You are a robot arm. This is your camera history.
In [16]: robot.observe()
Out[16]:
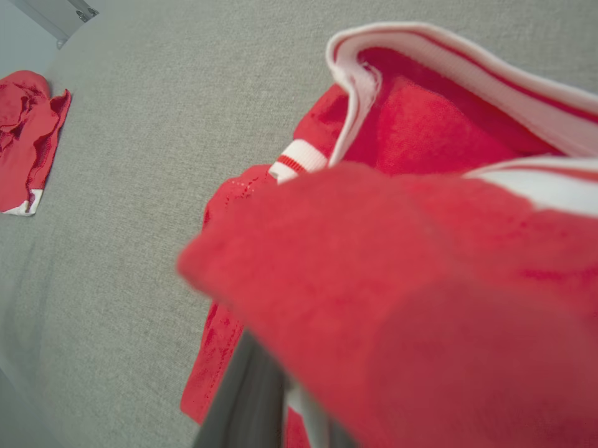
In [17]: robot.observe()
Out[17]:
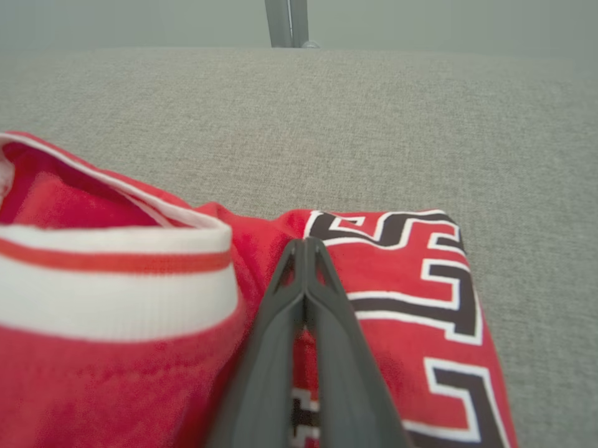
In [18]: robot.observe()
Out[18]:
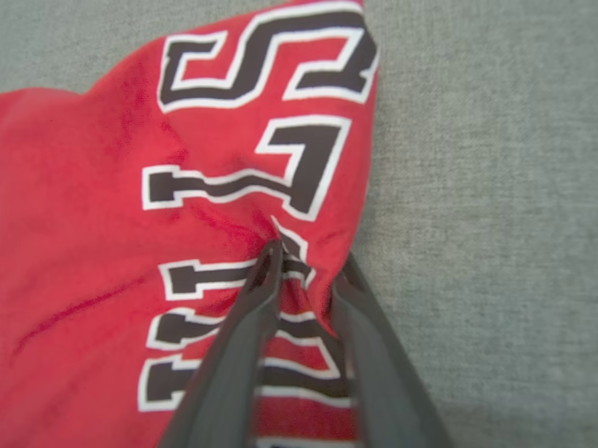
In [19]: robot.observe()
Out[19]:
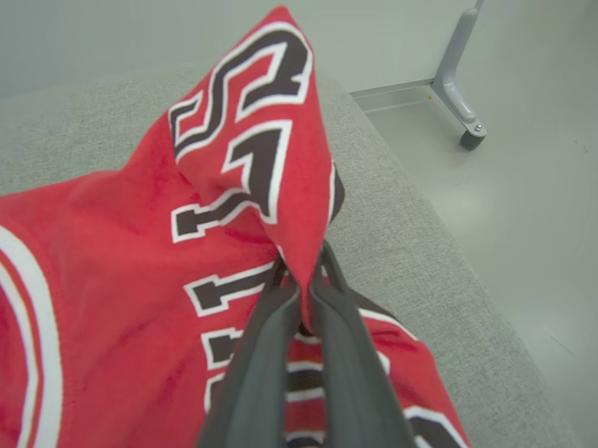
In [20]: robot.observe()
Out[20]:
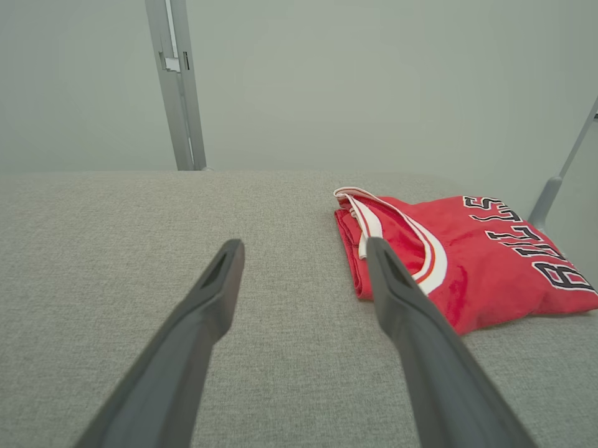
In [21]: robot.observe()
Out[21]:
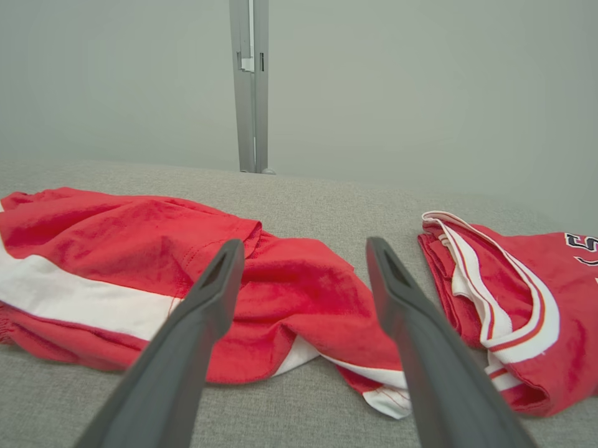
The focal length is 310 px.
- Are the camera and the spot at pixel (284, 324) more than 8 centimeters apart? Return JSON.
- {"estimate": true}
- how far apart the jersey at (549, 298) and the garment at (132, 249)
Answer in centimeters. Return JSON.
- {"estimate_cm": 31.3}
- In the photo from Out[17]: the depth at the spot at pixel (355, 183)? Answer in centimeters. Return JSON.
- {"estimate_cm": 15.6}
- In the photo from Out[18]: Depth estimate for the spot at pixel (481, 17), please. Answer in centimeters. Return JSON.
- {"estimate_cm": 9.8}
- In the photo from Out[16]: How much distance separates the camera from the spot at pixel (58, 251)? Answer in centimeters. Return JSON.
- {"estimate_cm": 24.5}
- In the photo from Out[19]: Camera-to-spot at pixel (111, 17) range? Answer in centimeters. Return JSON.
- {"estimate_cm": 44.8}
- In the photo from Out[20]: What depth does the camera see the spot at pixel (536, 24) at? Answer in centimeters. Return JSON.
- {"estimate_cm": 62.5}
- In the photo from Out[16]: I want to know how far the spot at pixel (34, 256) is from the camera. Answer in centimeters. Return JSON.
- {"estimate_cm": 26.1}
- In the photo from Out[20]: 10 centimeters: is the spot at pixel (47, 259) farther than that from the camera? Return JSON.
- {"estimate": true}
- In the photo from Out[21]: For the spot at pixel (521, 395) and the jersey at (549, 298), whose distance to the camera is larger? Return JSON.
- {"estimate": "jersey at (549, 298)"}
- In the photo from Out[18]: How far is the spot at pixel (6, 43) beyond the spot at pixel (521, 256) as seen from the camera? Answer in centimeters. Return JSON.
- {"estimate_cm": 6.8}
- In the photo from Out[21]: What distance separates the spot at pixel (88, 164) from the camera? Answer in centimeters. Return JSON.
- {"estimate_cm": 44.0}
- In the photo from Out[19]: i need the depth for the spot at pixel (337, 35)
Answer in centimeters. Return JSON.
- {"estimate_cm": 60.6}
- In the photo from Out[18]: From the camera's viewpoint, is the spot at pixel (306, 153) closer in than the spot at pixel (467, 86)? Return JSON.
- {"estimate": true}
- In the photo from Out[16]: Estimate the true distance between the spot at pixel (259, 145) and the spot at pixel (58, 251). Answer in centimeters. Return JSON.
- {"estimate_cm": 19.9}
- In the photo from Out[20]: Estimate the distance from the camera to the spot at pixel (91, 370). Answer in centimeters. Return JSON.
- {"estimate_cm": 18.4}
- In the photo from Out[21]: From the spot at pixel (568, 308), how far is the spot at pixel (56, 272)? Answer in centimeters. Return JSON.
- {"estimate_cm": 36.4}
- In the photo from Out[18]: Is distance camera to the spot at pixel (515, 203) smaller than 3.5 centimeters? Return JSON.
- {"estimate": false}
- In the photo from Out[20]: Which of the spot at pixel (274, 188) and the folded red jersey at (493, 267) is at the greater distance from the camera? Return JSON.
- {"estimate": "spot at pixel (274, 188)"}
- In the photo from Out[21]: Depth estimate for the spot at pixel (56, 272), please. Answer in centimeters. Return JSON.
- {"estimate_cm": 19.6}
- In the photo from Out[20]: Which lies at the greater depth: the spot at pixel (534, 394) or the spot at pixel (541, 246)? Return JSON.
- {"estimate": "spot at pixel (541, 246)"}
